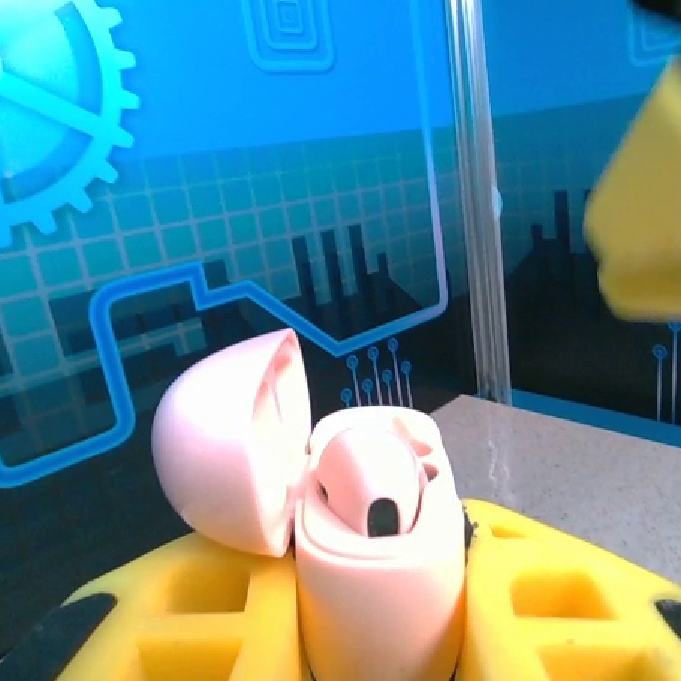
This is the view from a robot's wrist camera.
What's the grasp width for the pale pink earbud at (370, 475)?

about 0.013 meters

